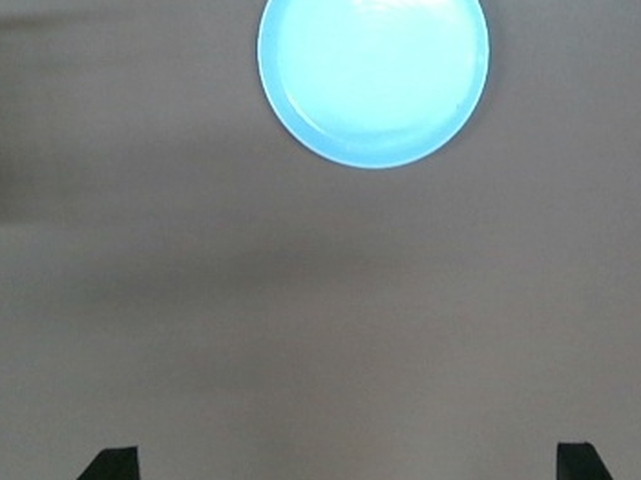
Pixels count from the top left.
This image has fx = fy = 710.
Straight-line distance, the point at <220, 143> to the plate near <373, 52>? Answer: about 15.1 centimeters
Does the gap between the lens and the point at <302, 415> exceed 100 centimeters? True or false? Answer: false
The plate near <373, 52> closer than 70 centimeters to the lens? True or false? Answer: true
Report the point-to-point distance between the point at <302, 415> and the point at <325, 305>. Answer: about 11.2 centimeters
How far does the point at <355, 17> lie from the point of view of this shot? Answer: about 56.4 centimeters
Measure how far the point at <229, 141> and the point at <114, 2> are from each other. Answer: about 14.4 centimeters
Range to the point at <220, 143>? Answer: about 60.8 centimeters
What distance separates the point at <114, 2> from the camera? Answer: about 58.2 centimeters
